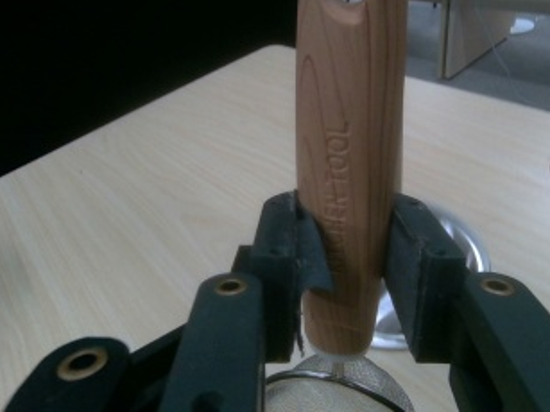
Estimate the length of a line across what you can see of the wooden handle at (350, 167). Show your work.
Physical span: about 2.3 cm
Opposite edges: (298, 165), (398, 170)
Span in pixels = sqrt((398 - 298)^2 + (170 - 165)^2) = 100 px
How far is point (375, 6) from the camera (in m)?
0.07
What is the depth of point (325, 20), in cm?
7.4
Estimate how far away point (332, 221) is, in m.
0.09
